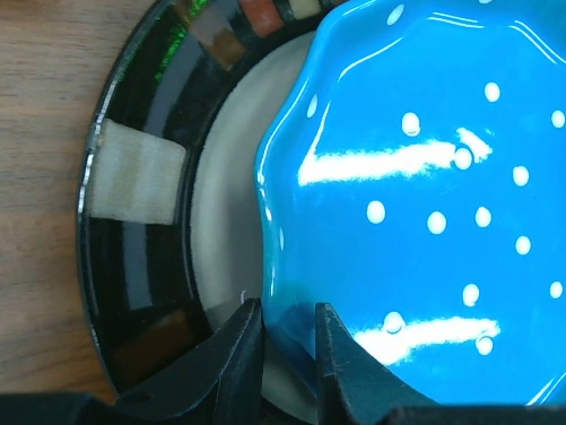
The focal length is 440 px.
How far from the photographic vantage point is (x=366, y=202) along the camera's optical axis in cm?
16.0

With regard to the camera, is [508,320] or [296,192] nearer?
[296,192]

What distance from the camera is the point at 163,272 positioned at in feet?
0.434

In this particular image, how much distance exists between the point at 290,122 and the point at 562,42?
0.422ft

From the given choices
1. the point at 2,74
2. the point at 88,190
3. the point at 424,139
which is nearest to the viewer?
the point at 88,190

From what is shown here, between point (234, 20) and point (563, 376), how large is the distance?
0.653 ft

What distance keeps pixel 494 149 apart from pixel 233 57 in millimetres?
111

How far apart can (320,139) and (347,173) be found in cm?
1.5

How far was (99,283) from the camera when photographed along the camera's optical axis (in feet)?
0.420

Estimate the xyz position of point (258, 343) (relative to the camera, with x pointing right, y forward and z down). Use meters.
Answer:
(-0.007, 0.132, 0.039)

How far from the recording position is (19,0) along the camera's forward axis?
0.487 ft

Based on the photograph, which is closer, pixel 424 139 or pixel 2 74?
pixel 2 74

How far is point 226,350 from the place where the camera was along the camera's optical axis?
0.098 meters

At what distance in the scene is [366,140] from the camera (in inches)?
6.31

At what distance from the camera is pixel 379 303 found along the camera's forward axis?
0.526ft

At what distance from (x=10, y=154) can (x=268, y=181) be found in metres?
0.083

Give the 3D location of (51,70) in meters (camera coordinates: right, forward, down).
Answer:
(-0.076, 0.152, -0.046)

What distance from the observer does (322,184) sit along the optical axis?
15.5 cm

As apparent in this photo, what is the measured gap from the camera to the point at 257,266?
0.159 meters

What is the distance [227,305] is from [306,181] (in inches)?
1.98

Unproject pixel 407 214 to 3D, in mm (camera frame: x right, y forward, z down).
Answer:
(47, 165, 1)

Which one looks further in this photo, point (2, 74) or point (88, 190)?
point (2, 74)

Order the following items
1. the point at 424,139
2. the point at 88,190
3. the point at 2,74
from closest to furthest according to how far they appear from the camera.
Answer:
1. the point at 88,190
2. the point at 2,74
3. the point at 424,139
